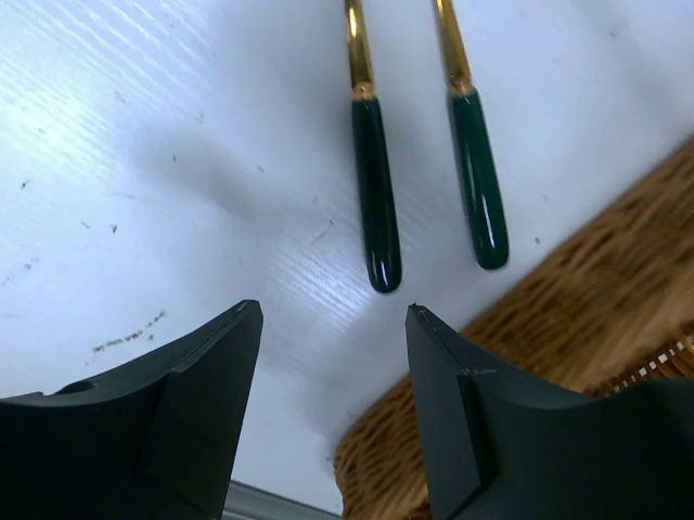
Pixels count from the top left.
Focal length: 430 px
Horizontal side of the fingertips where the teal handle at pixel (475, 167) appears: right
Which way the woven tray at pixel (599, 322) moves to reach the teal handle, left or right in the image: left.
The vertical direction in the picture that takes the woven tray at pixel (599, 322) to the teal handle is up.
